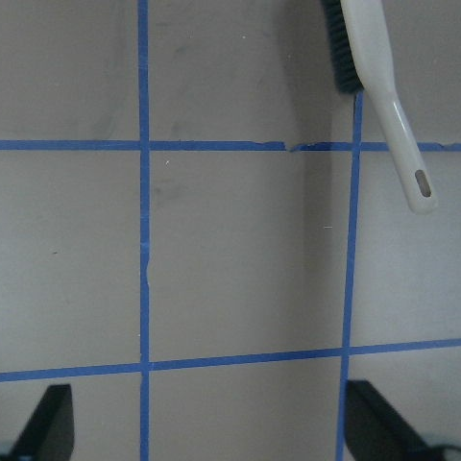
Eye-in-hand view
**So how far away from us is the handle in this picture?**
16.7 in

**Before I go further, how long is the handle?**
4.9 in

